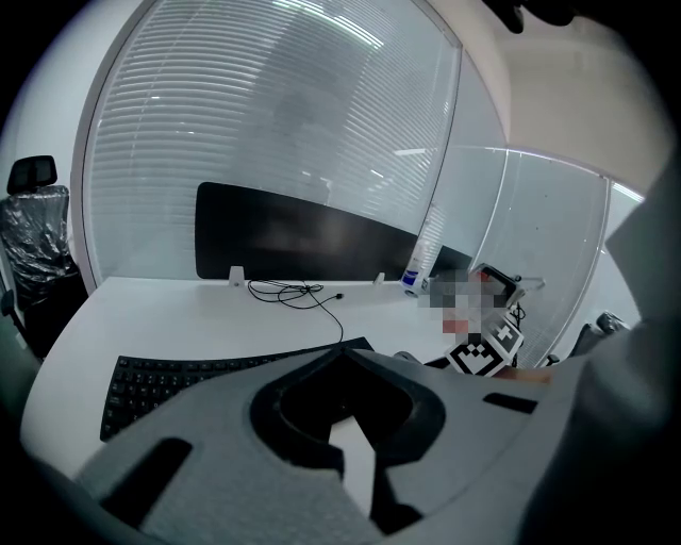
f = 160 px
**What is the true 3D distance from point (226, 346) to point (223, 157)?**
about 41 centimeters

**Can you tell how far point (217, 328) is from the camera?**
about 25 centimeters

**i need the depth for point (288, 252)**
about 43 centimeters

**What's the depth of point (228, 246) in this frame?**
about 34 centimeters

**What is the distance between point (217, 328) and point (288, 252), measured point to point?**
about 26 centimeters

